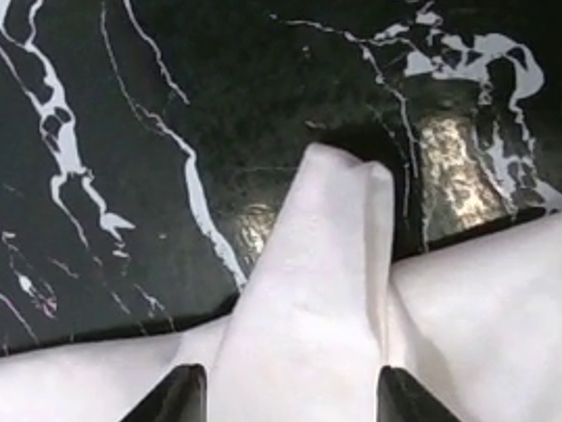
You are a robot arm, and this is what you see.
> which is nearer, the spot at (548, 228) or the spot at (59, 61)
spot at (548, 228)
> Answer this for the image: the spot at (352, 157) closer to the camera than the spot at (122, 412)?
Yes.
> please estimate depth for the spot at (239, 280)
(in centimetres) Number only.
24.2
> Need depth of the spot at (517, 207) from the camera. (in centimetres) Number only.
19.0
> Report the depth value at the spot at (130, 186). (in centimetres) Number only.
25.0
